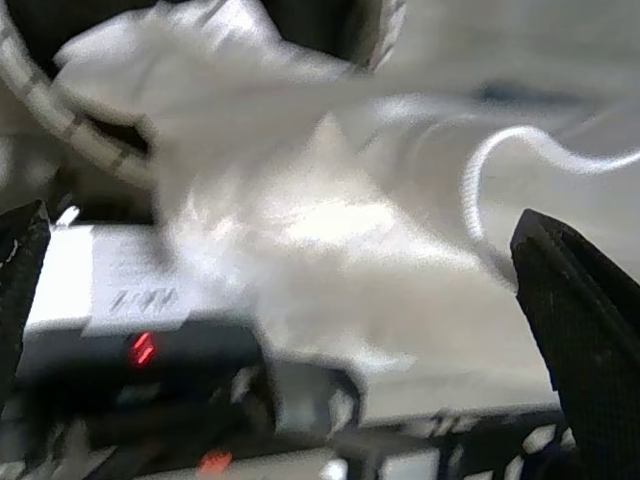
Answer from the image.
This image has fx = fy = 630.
- In terms of distance to the camera, which is greater: point 179,280 or point 620,19? Reply in plain English.
- When point 179,280 and point 620,19 are compared by camera distance, the farther is point 620,19.
- In terms of distance to the camera, which is greater: point 159,360 or point 163,454? Reply in plain English.
- When point 159,360 and point 163,454 are compared by camera distance, the farther is point 159,360.
- Camera-to-point 105,295 range? Reply in plain English.
- In this image, the depth of point 105,295 is roughly 53.2 cm.
- Camera distance of point 221,344? Reply in plain English.
- In this image, the depth of point 221,344 is roughly 59.3 cm.
- I'd like the distance from the camera to point 290,3. Reply in plain English.
- The camera is separated from point 290,3 by 55.4 cm.
- Roughly how far is point 105,295 from point 221,344 in the actual scene? Reply in plain English.
- The distance of point 105,295 from point 221,344 is about 12.4 cm.
